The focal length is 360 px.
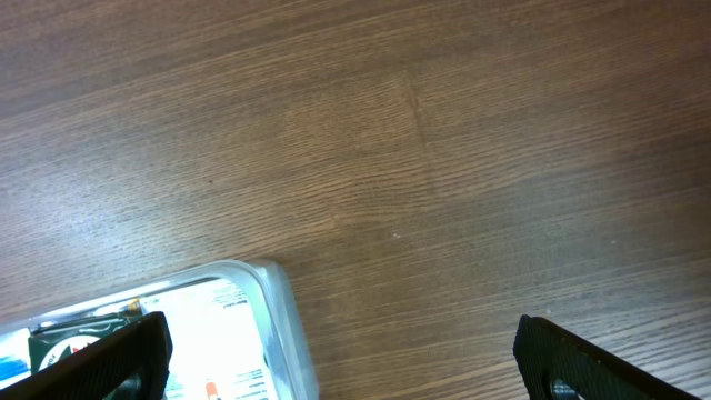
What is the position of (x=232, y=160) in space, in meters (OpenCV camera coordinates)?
(-0.088, -0.028, 0.265)

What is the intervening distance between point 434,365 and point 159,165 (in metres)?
0.248

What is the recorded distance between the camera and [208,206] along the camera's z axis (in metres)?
0.263

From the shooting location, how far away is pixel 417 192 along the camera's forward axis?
0.261 meters

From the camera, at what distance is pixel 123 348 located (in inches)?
2.93

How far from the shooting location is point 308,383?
25.7 centimetres

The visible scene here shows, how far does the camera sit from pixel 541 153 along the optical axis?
0.854 ft

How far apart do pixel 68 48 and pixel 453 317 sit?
1.149 ft

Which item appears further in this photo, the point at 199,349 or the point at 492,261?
the point at 492,261

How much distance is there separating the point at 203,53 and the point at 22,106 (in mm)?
143

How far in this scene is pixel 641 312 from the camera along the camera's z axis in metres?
0.254

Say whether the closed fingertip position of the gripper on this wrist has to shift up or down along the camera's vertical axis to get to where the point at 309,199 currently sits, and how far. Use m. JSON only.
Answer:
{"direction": "up", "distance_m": 0.034}

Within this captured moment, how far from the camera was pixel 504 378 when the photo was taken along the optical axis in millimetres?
254

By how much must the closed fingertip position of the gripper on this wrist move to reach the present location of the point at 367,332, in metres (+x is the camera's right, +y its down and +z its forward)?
(0.011, 0.061, 0.163)

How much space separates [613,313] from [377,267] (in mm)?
172

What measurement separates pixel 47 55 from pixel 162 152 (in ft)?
0.388

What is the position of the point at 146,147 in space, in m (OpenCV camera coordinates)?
(-0.153, -0.038, 0.266)

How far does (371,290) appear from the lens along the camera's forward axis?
25.9cm

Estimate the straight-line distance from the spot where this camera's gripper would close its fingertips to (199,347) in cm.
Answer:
15.7

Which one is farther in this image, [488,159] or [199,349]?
[488,159]

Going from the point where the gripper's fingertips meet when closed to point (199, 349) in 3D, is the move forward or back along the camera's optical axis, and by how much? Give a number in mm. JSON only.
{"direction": "forward", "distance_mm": 117}

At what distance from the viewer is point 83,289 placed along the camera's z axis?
263mm

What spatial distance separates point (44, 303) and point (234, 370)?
16.7 centimetres

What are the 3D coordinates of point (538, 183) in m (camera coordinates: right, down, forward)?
(0.135, -0.011, 0.259)

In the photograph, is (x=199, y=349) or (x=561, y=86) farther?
(x=561, y=86)
